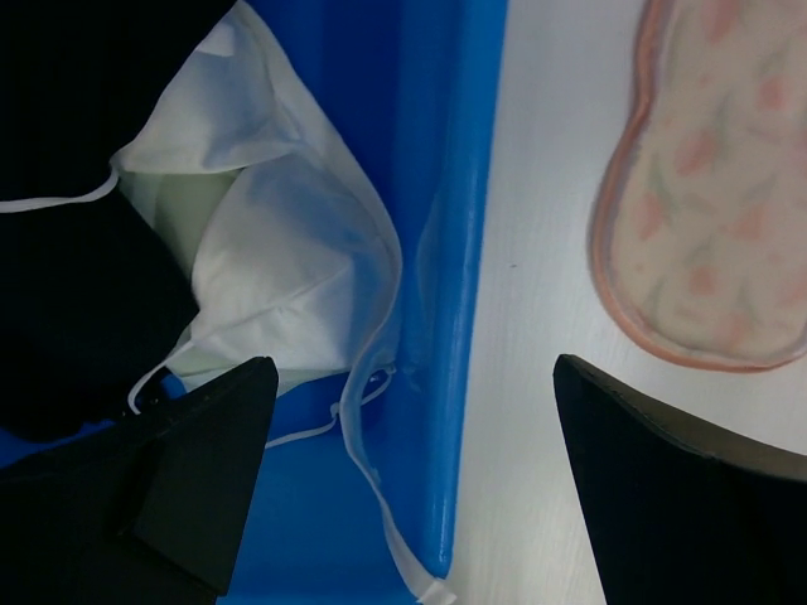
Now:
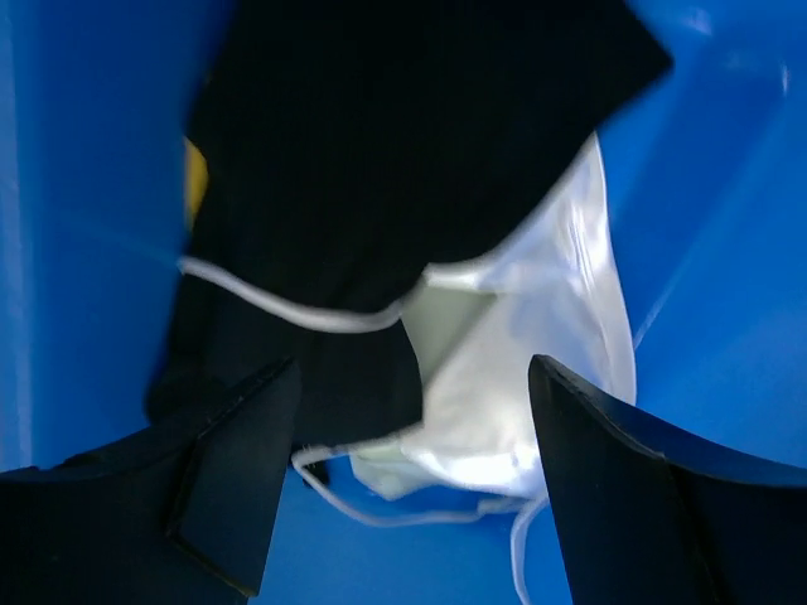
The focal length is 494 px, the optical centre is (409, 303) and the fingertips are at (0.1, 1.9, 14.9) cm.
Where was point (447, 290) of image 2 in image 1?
[179, 177]
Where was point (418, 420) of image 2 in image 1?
[197, 311]
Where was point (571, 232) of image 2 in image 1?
[286, 110]
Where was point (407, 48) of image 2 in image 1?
out of view
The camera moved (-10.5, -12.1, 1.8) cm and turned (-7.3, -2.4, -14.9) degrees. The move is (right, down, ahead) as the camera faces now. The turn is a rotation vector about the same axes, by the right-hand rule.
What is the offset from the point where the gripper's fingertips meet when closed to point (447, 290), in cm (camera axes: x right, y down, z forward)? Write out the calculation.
Same point in image 1: (179, 177)
Lens distortion: small
Corrected for the turn = (179, 177) rotated by (7.3, 2.4, 14.9) degrees = (242, 56)
Shift in y = 56 - 290 = -234 px
Pixels from centre = 56 - 303 = -247 px
Depth = (focal length * move down - pixels from centre * move ahead) / shift = (494 * (-12.1) - (-247) * 1.8) / (-234) = (-5977.4 - (-444.6)) / (-234) = -5532.8 / (-234) = 23.6 cm
Right of the camera = (x - centre x) * depth / focal length = (447 - 409) * 23.6 / 494 = 1.8 cm
Down from the camera = (y - centre y) * depth / focal length = (290 - 303) * 23.6 / 494 = -0.6 cm
From the fingertips = (right, down, depth) - fingertips = (1.8, -0.6, 23.6) - (0.1, 1.9, 14.9) = (1.7, -2.5, 8.7) cm
Is that point where the fingertips would close? no
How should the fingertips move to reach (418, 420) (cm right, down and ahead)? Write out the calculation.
Same point in image 1: (197, 311)
Lens distortion: small
Corrected for the turn = (197, 311) rotated by (7.3, 2.4, 14.9) degrees = (231, 197)
Shift in y = 197 - 420 = -223 px
Pixels from centre = 197 - 303 = -106 px
Depth = (focal length * move down - pixels from centre * move ahead) / shift = (494 * (-12.1) - (-106) * 1.8) / (-223) = (-5977.4 - (-190.8)) / (-223) = -5786.6 / (-223) = 25.9 cm
Right of the camera = (x - centre x) * depth / focal length = (418 - 409) * 25.9 / 494 = 0.5 cm
Down from the camera = (y - centre y) * depth / focal length = (420 - 303) * 25.9 / 494 = 6.1 cm
From the fingertips = (right, down, depth) - fingertips = (0.5, 6.1, 25.9) - (0.1, 1.9, 14.9) = (0.4, 4.2, 11.0) cm
Is that point where the fingertips would close? no
